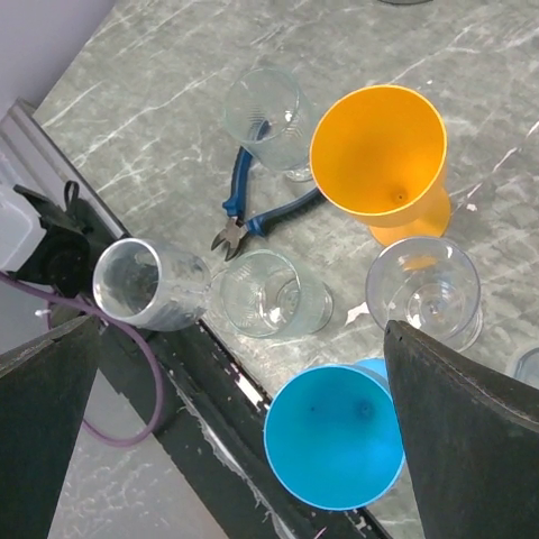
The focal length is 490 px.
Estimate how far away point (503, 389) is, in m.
0.09
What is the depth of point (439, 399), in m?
0.10
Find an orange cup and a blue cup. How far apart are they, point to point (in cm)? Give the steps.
Orange cup: at (380, 139), depth: about 35.0 cm
Blue cup: at (330, 431), depth: about 35.6 cm
Offset across the image: about 21.5 cm
Depth offset = 35.6 - 35.0 = 0.6 cm
Total distance = sqrt(offset across the image^2 + depth offset^2) = sqrt(21.5^2 + 0.6^2) = 21.5 cm
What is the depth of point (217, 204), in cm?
53.0
